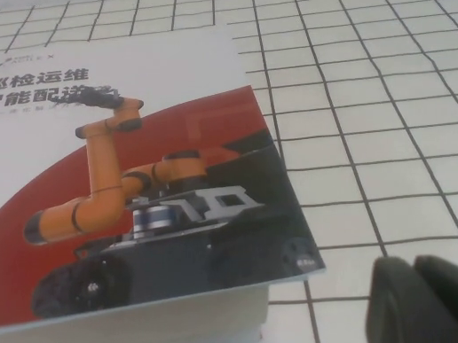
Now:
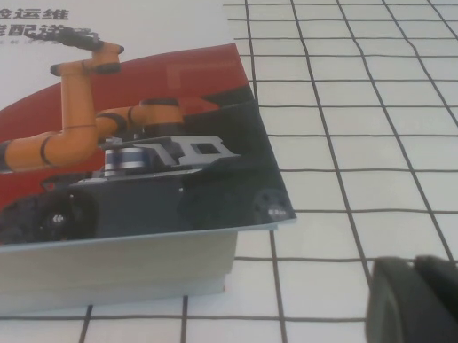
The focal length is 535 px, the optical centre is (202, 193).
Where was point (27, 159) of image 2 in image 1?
[59, 227]
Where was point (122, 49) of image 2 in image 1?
[141, 103]
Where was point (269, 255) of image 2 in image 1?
[303, 297]
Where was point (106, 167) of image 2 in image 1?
[135, 228]
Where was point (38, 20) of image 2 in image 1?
[60, 83]
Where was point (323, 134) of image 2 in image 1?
[348, 163]
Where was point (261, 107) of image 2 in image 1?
[283, 142]
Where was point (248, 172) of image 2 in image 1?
[274, 221]
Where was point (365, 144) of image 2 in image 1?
[391, 169]
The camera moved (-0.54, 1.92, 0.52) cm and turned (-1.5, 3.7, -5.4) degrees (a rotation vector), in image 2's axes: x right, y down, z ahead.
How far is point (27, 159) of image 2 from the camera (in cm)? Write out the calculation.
In image 1: (59, 227)
Lens distortion: small
Corrected for the turn = (59, 227) rotated by (1.5, -3.7, 5.4) degrees = (20, 198)
Shift in y = 198 - 159 = 39 px
Pixels from centre = 198 - 193 = 5 px
Depth = (focal length * move down - pixels from centre * move ahead) / shift = (535 * 1.92 - 5 * 0.52) / 39 = (1027.2 - 2.6) / 39 = 1024.6 / 39 = 26.3 cm
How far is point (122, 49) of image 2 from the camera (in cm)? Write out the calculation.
In image 1: (141, 103)
Lens distortion: small
Corrected for the turn = (141, 103) rotated by (1.5, -3.7, 5.4) degrees = (115, 81)
Shift in y = 81 - 49 = 32 px
Pixels from centre = 81 - 193 = -112 px
Depth = (focal length * move down - pixels from centre * move ahead) / shift = (535 * 1.92 - (-112) * 0.52) / 32 = (1027.2 - (-58.24)) / 32 = 1085.44 / 32 = 33.9 cm
